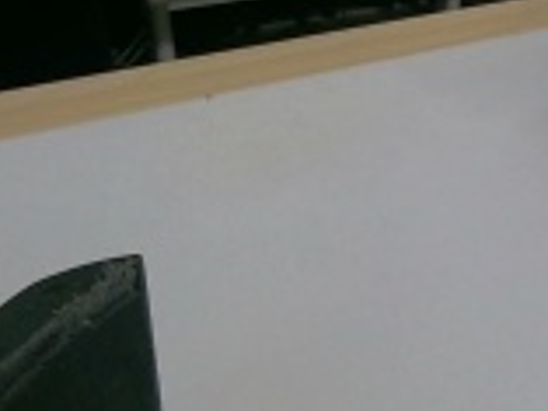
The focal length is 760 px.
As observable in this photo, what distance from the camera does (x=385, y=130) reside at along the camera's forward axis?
364 millimetres

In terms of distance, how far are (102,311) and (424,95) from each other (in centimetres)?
33.4

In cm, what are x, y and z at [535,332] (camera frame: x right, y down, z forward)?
(8.8, 4.4, 24.6)

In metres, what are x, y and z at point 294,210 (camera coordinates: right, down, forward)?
(0.010, 0.002, 0.314)

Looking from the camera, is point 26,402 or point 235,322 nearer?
point 26,402

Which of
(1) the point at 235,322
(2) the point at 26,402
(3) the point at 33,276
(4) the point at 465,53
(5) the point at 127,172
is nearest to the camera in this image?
(2) the point at 26,402

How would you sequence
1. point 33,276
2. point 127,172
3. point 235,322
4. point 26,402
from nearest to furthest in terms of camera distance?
point 26,402 → point 235,322 → point 33,276 → point 127,172

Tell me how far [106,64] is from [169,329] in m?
1.307

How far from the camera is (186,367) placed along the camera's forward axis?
0.248m

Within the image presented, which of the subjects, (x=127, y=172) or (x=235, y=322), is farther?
(x=127, y=172)

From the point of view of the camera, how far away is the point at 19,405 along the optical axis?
6.8 centimetres

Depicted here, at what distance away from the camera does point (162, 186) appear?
0.334 meters

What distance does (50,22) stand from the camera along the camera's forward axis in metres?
1.473

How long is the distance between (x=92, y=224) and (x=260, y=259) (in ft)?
0.225

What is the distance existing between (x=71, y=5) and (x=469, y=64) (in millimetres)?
1152

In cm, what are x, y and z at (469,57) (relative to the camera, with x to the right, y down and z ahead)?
(11.3, -8.7, 43.2)

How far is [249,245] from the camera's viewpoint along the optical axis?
0.297m

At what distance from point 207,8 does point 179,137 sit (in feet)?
4.849

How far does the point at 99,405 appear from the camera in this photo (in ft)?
0.258

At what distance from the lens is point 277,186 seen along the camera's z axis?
0.329m

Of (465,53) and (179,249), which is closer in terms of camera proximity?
(179,249)

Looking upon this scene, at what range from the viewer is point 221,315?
10.50 inches
